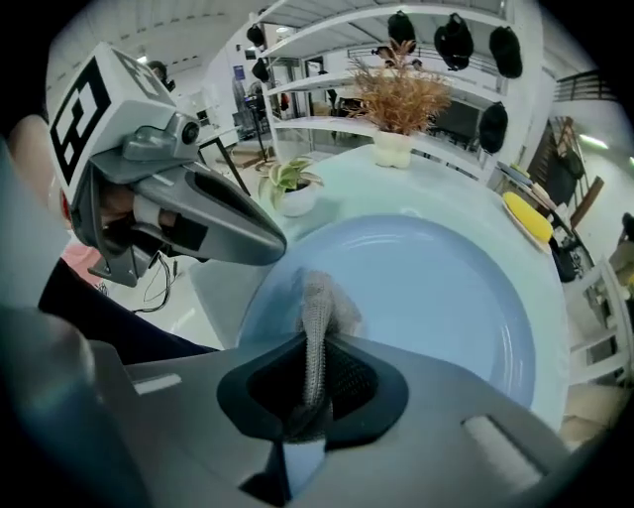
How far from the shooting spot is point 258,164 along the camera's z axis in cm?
221.8

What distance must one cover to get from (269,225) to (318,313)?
0.249ft

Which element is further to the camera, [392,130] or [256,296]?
[392,130]

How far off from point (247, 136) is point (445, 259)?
453.0 cm

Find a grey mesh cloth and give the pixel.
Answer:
(318, 308)

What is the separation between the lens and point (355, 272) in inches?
5.63

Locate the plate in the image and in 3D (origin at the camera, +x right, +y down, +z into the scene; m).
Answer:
(425, 289), at (0.106, 0.032, 0.125)

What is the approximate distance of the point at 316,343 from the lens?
9.4 centimetres

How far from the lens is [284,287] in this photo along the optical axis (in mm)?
116

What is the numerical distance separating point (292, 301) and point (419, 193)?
288 millimetres

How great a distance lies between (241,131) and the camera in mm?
2824

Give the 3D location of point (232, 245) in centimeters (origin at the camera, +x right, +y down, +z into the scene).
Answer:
(-5.2, -0.7, 8.5)

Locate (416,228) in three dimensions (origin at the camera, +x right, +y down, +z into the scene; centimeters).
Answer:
(11.0, -3.1, 14.5)

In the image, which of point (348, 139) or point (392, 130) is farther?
point (348, 139)

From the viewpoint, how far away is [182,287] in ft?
3.06

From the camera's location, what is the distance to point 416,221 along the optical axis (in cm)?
14.2

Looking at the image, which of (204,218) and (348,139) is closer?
(204,218)

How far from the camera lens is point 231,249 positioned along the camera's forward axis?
8.6 centimetres

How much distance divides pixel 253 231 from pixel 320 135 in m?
2.58
